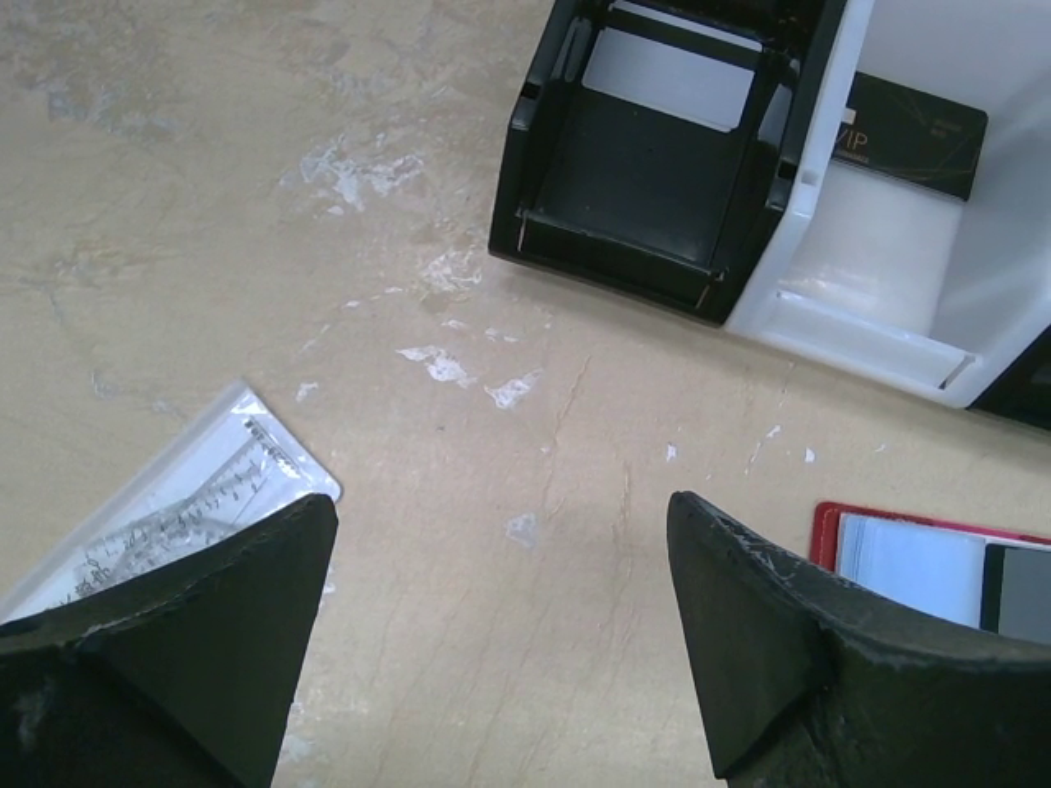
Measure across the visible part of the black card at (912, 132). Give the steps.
True span: about 5.0 cm
Edges: (898, 177), (925, 93)
Apparent span = sqrt((925 - 898)^2 + (177 - 93)^2) = 88 px
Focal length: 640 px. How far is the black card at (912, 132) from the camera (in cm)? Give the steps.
Distance from the camera = focal length * true span / apparent span = 640 * 5.0 / 88 = 36.4 cm
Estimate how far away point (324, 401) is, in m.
0.332
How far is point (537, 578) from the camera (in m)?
0.321
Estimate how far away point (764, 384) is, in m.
0.331
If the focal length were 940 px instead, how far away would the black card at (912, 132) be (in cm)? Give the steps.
Distance from the camera = focal length * true span / apparent span = 940 * 5.0 / 88 = 53.4 cm
